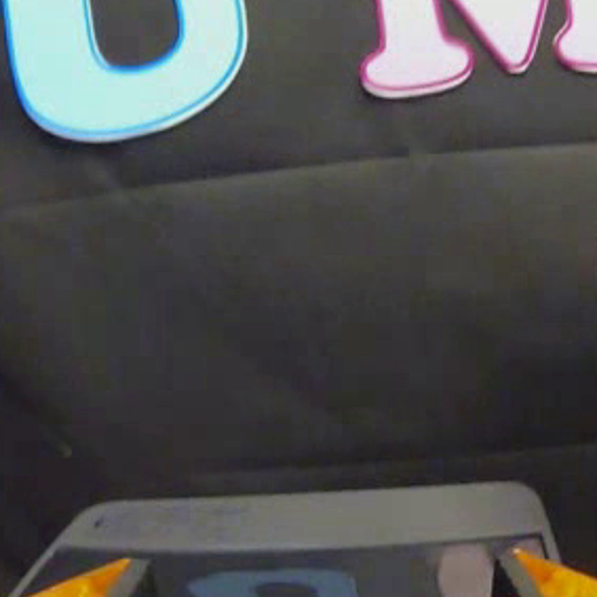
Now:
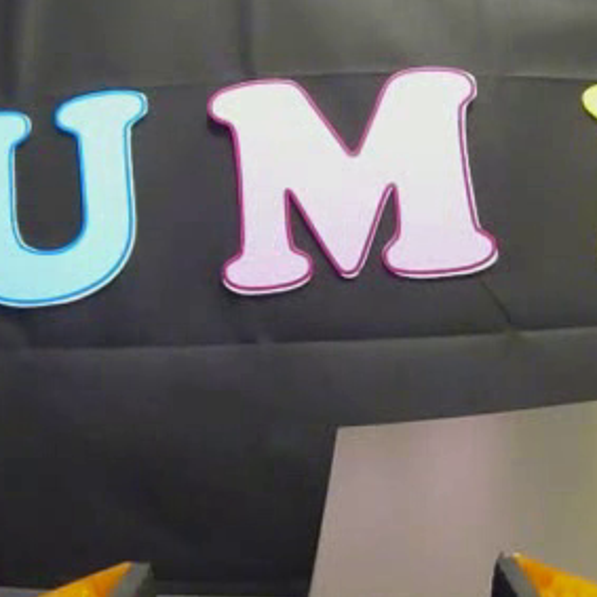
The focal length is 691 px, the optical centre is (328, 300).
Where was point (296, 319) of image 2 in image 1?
[457, 125]
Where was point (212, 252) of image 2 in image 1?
[345, 49]
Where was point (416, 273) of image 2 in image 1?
[595, 66]
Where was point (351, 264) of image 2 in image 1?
[518, 57]
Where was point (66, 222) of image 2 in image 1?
[158, 32]
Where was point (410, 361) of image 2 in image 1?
out of view
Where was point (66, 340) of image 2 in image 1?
[171, 173]
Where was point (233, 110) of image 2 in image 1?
out of view
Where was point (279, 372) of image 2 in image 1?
[441, 190]
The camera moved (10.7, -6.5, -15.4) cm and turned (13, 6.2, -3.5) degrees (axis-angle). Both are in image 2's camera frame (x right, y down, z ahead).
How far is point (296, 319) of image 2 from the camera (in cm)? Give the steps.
Same point in image 1: (457, 125)
Lens distortion: too large to triangulate
Estimated depth ≈ 88.2 cm
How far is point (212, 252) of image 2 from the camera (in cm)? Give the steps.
Same point in image 1: (345, 49)
Lens distortion: too large to triangulate
Estimated depth ≈ 88.4 cm
